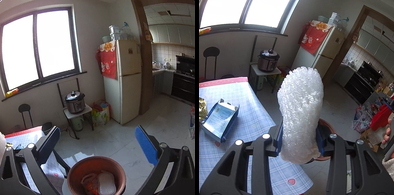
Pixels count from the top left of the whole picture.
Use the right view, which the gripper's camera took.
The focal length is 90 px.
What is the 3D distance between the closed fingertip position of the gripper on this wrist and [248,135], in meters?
0.268

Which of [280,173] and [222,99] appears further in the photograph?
[222,99]

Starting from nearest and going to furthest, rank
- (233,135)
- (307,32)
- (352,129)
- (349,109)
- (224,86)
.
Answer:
1. (233,135)
2. (224,86)
3. (307,32)
4. (352,129)
5. (349,109)

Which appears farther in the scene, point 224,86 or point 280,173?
point 224,86

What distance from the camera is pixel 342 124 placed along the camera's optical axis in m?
1.653

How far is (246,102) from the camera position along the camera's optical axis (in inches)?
15.23

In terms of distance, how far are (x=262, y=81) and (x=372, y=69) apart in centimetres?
334.6

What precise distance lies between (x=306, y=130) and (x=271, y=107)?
132.6cm

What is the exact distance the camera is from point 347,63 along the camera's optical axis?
2.821 metres

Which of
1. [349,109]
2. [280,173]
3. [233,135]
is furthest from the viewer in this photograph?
[349,109]

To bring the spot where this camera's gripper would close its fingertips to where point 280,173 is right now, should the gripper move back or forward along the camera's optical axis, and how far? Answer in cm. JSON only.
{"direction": "forward", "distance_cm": 9.1}

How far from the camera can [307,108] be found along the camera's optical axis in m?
0.082

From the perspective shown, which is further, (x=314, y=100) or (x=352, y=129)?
(x=352, y=129)

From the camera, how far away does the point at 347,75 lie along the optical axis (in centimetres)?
268.2

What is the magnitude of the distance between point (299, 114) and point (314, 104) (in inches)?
0.65

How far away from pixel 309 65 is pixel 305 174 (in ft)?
4.659

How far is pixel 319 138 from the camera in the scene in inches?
2.94

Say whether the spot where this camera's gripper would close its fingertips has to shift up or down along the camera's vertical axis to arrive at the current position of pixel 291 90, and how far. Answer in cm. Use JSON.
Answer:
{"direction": "up", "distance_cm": 4.0}

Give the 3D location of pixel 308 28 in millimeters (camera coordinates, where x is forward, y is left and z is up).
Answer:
(1222, -194, 1144)

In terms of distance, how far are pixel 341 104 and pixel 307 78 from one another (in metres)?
2.387

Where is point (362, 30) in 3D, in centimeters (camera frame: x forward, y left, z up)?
(190.7, -225.1, 228.8)

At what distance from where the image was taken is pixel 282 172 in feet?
0.732

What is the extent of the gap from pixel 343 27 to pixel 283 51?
3.782 ft

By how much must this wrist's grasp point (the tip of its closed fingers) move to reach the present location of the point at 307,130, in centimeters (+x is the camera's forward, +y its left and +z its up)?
(-5.0, -0.6, 0.4)

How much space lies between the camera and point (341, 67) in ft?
8.311

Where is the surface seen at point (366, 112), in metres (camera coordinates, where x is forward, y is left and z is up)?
(1.866, -1.790, -0.393)

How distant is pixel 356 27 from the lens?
106.0cm
